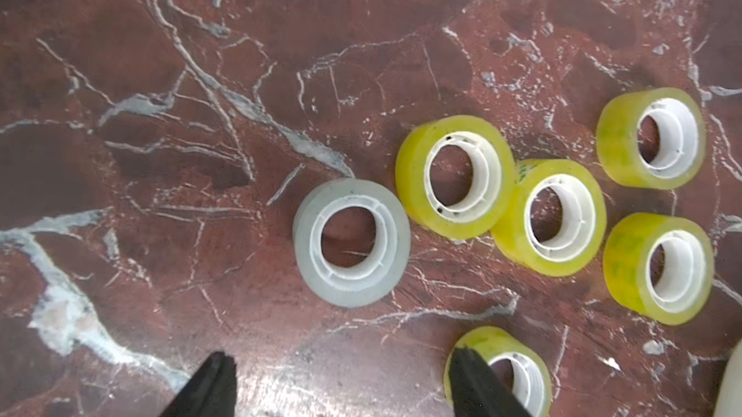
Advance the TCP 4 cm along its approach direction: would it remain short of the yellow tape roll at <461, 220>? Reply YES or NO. YES
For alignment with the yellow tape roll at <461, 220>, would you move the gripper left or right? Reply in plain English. Right, no doubt.
